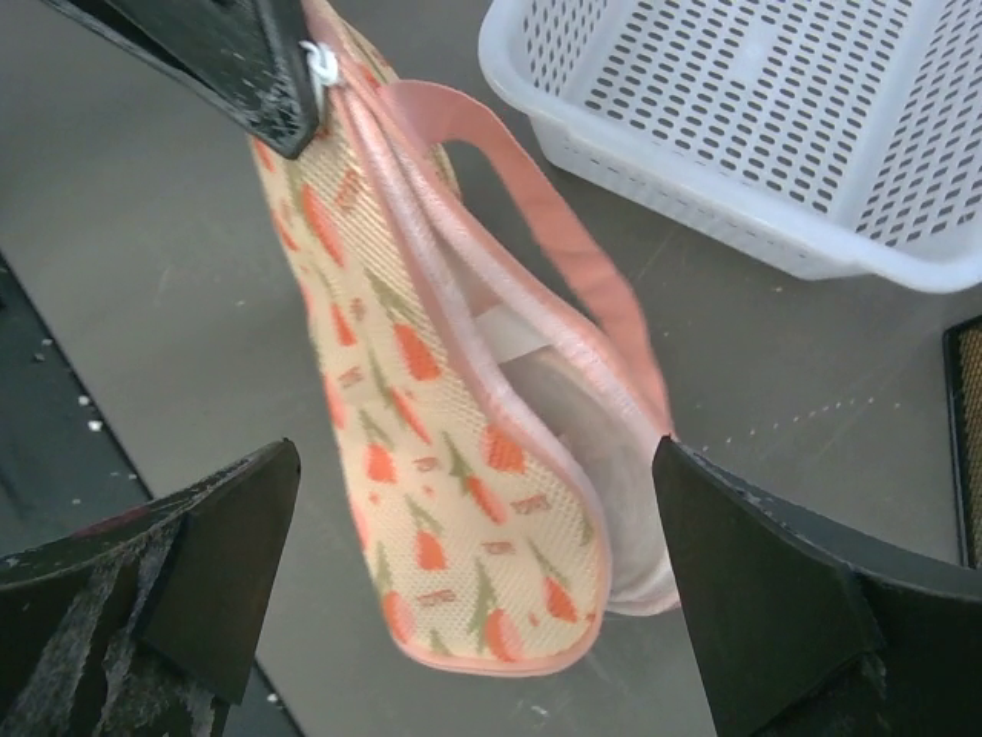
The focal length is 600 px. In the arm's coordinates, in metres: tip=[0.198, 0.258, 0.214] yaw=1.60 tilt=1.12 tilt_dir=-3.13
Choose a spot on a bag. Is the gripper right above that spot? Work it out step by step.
Bag: at (502, 421)
Spot straight below the gripper: (468, 496)
Gap right in the image ~ 0.008 m
Gap up in the image ~ 0.014 m
Image right, in the arm's axes = (cos(yaw), sin(yaw)) = (cos(1.60), sin(1.60)) = (-0.029, 1.000)
Image up, in the arm's axes = (-sin(yaw), cos(yaw)) = (-1.000, -0.029)
Move = gap right * image right + gap up * image up = 0.008 * (-0.029, 1.000) + 0.014 * (-1.000, -0.029) = (-0.014, 0.008) m
Target = tip + move = (0.198, 0.258) + (-0.014, 0.008) = (0.184, 0.266) m
Distance to move = sqrt((-0.014)**2 + 0.008**2) = 0.016 m
Lined up (within 0.02 m)? 0.016 < 0.02, so yes
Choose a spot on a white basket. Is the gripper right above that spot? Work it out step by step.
White basket: at (806, 131)
Spot straight below the gripper: (468, 496)
Gap right in the image ~ 0.217 m
Gap up in the image ~ 0.232 m
Image right, in the arm's axes = (cos(yaw), sin(yaw)) = (cos(1.60), sin(1.60)) = (-0.029, 1.000)
Image up, in the arm's axes = (-sin(yaw), cos(yaw)) = (-1.000, -0.029)
Move = gap right * image right + gap up * image up = 0.217 * (-0.029, 1.000) + 0.232 * (-1.000, -0.029) = (-0.238, 0.210) m
Target = tip + move = (0.198, 0.258) + (-0.238, 0.210) = (-0.040, 0.468) m
Distance to move = sqrt((-0.238)**2 + 0.210**2) = 0.317 m
Lined up (within 0.02 m)? 0.317 >= 0.02, so no
